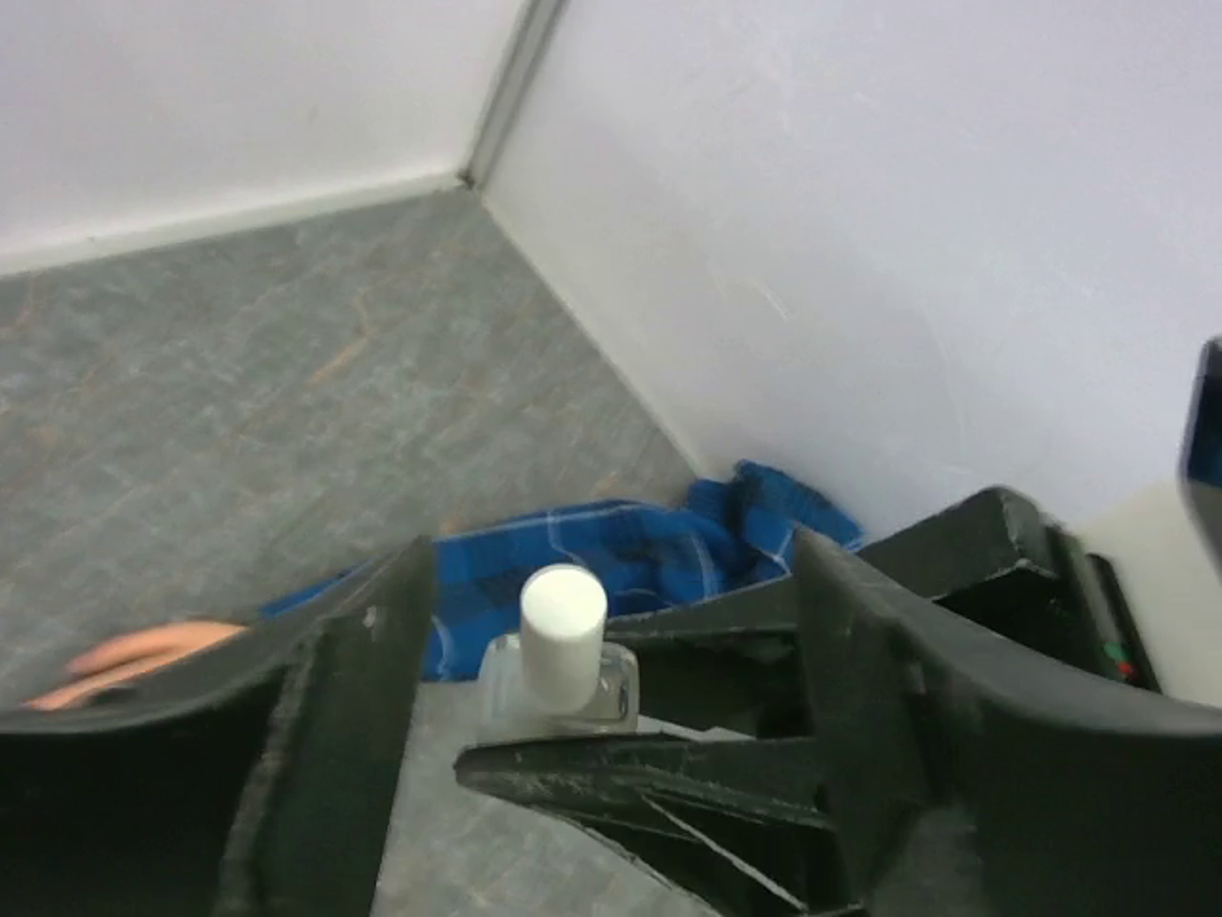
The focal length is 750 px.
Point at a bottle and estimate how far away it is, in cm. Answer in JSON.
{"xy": [554, 682], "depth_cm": 14.3}
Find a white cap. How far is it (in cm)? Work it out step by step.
Position in the image: (562, 597)
Opposite edges: (519, 636), (601, 641)
Apparent span = sqrt((601 - 519)^2 + (641 - 636)^2) = 82 px
Actual span ≈ 1.5 cm
Depth = focal length * actual span / apparent span = 750 * 1.5 / 82 = 13.7 cm
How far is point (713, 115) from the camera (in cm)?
66.5
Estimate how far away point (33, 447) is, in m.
0.500
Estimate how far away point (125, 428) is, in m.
0.534
